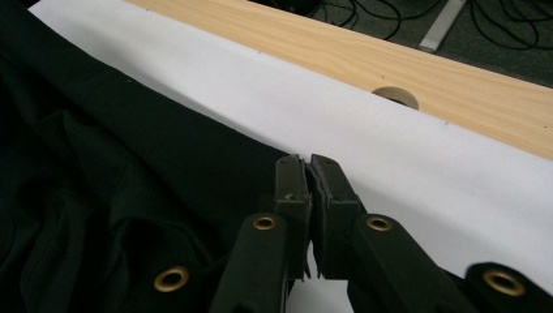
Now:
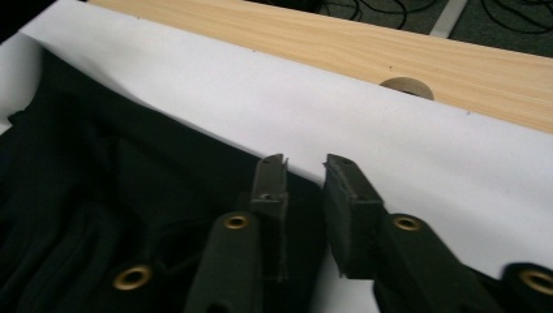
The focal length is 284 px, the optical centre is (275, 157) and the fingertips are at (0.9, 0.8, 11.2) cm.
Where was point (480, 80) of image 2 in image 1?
[459, 94]
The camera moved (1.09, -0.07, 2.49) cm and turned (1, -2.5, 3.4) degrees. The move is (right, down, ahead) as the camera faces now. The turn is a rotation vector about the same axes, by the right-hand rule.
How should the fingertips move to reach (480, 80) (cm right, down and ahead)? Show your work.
In image 1: (459, 94)
Lens distortion: small
With the camera's turn undone = (459, 94) rotated by (-1, 2.5, -3.4) degrees = (472, 86)
Parallax in x = 472 - 480 = -8 px, too small to triangulate
Estimated depth ≈ 23.8 cm
Right of the camera ≈ 17.4 cm
Down from the camera ≈ -6.6 cm
Offset = (right, down, depth) - fingertips = (17.4, -6.6, 23.8) - (0.9, 0.8, 11.2) = (16.5, -7.4, 12.6) cm
Between the fingers? no
